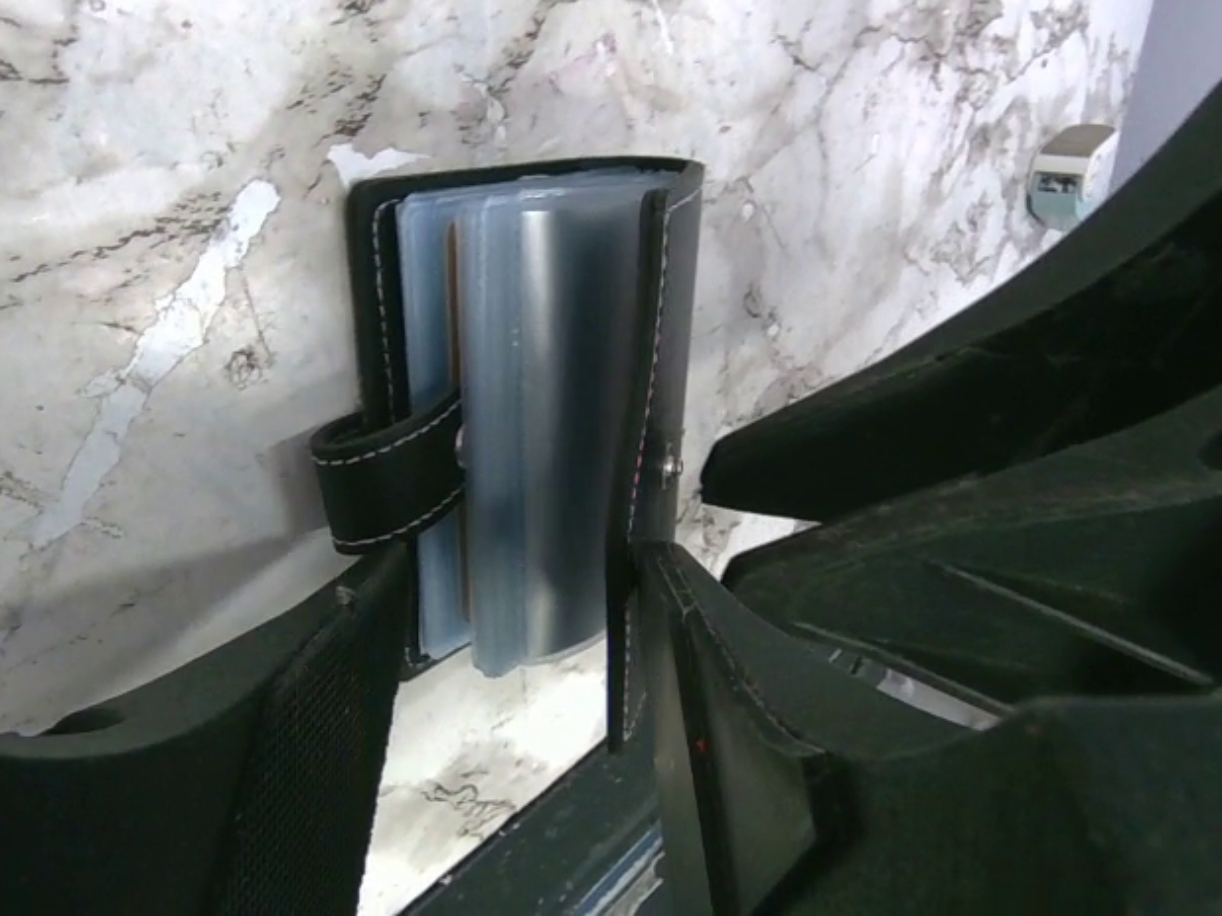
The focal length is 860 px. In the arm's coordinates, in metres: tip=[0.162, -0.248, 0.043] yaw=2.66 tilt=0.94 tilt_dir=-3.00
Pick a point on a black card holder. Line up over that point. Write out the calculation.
Black card holder: pixel (385, 453)
Where the gripper would land: (463, 532)
Gap right in the image ≈ -0.013 m
Gap up in the image ≈ 0.019 m
Image right, in the arm's axes = (cos(yaw), sin(yaw)) = (cos(2.66), sin(2.66)) = (-0.886, 0.463)
Image up, in the arm's axes = (-sin(yaw), cos(yaw)) = (-0.463, -0.886)
Move = gap right × image right + gap up × image up = -0.013 × (-0.886, 0.463) + 0.019 × (-0.463, -0.886) = (0.003, -0.023) m
New position = tip + move = (0.162, -0.248) + (0.003, -0.023) = (0.165, -0.271) m
Length of the move = √(0.003² + (-0.023)²) = 0.023 m
Lined up already (within 0.02 m)? 0.023 ≥ 0.02, so no
